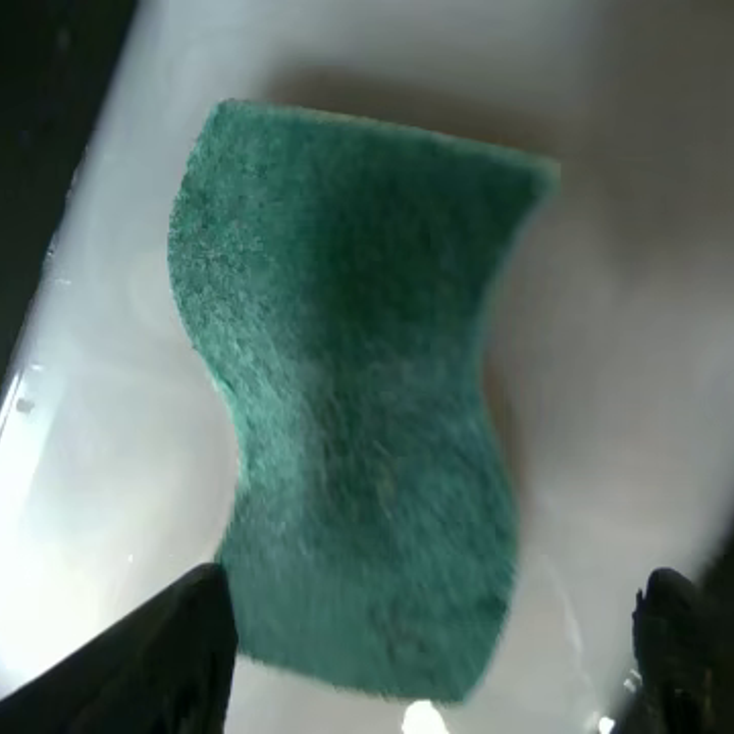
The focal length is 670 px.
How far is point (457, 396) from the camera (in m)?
0.132
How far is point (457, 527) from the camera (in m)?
0.134
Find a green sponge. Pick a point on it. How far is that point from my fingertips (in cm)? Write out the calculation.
Where the fingertips would meet: pixel (430, 602), depth ≈ 9.5 cm
Green sponge: pixel (345, 217), depth ≈ 12.0 cm
Ahead = object depth - fingertip depth = 12.0 - 9.5 = 2.5 cm
Right of the fingertips ≈ -1.6 cm
Down from the fingertips ≈ -6.1 cm
Straight-line distance = √(ahead² + right² + down²) = √(2.5² + (-1.6)² + (-6.1)²) = 6.8 cm
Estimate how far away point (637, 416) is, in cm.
15.2
